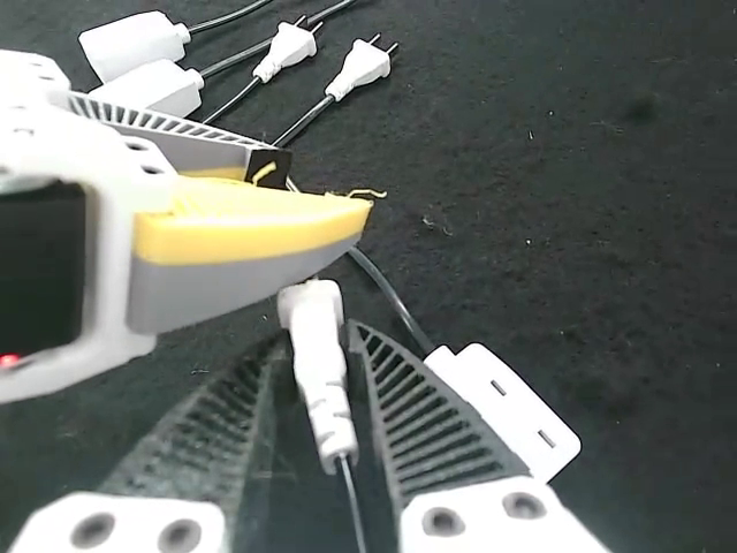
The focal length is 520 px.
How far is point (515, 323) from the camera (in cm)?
20.9
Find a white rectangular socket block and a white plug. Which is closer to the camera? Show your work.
White rectangular socket block: pixel (479, 377), depth ≈ 18.0 cm
White plug: pixel (119, 46), depth ≈ 28.2 cm
Depths: 18.0 < 28.2
Closer: white rectangular socket block
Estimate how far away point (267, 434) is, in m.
0.095
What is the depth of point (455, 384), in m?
0.180
